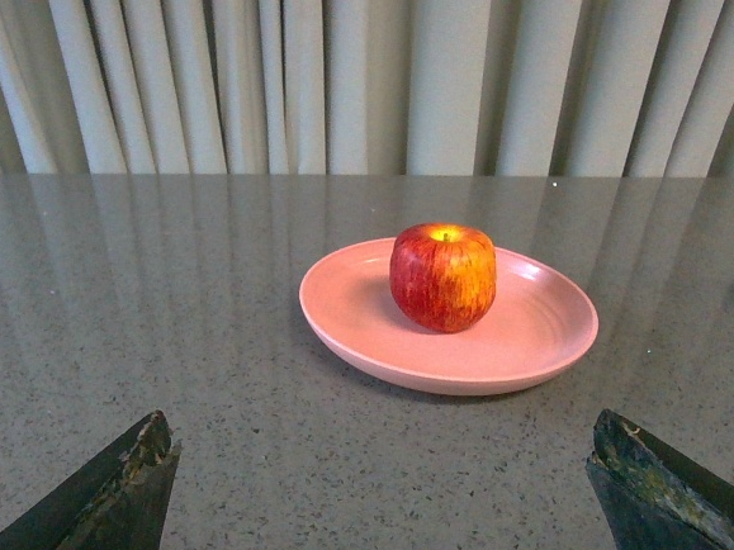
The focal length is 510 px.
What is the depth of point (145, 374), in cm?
30.7
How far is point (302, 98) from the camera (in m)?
0.66
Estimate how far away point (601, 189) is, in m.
0.66
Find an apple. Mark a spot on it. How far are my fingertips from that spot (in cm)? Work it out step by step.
Where the fingertips would meet: at (372, 418), depth ~ 10.2 cm
Apple: at (443, 262), depth ~ 30.4 cm
Ahead = object depth - fingertip depth = 30.4 - 10.2 = 20.2 cm
Right of the fingertips ~ 6.0 cm
Down from the fingertips ~ -5.0 cm
Distance = sqrt(ahead**2 + right**2 + down**2) = sqrt(20.2**2 + 6.0**2 + (-5.0)**2) = 21.7 cm
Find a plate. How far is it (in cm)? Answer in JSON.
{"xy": [538, 328], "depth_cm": 34.1}
